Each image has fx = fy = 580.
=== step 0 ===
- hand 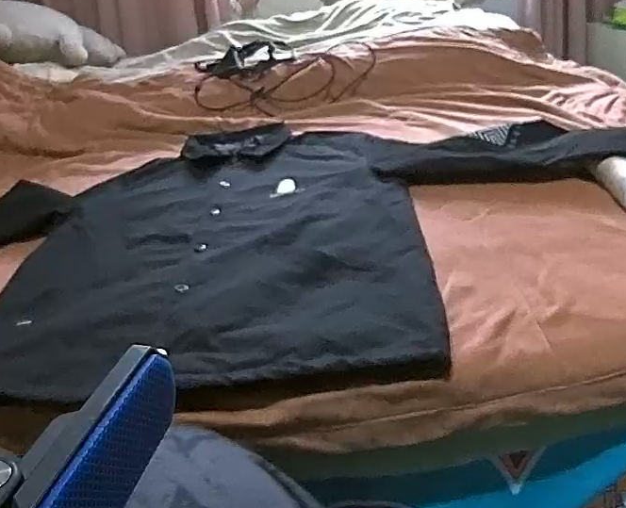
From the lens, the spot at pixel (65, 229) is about 30.7 inches away.
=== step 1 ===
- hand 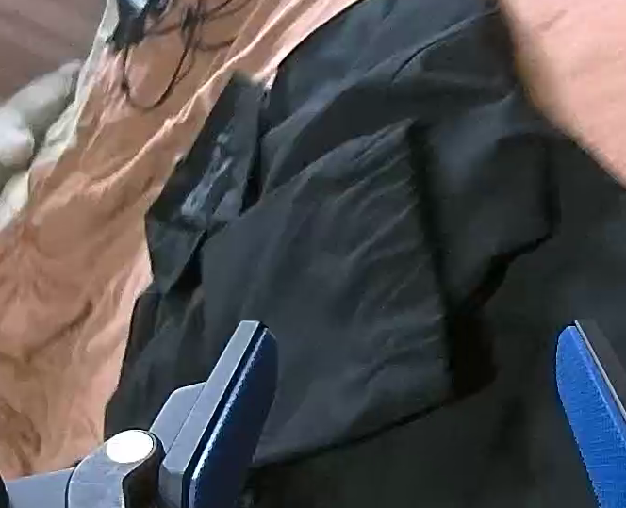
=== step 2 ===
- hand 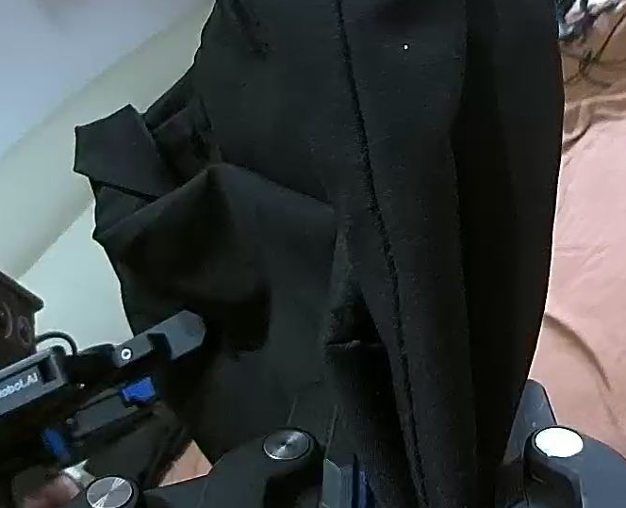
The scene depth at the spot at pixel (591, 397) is 18.4 inches.
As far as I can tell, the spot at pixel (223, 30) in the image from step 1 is 22.9 inches from the camera.
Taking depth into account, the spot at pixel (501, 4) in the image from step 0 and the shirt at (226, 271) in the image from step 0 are 71.7 inches apart.
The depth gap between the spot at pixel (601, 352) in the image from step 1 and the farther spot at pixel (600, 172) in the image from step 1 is 3.4 inches.
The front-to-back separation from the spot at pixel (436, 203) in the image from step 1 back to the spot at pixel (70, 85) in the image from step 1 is 41.2 inches.
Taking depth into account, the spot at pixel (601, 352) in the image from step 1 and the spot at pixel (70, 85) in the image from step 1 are 54.8 inches apart.
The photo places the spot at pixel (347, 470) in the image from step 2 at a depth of 3.5 inches.
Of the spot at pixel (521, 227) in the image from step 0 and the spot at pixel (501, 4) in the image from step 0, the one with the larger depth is the spot at pixel (501, 4) in the image from step 0.
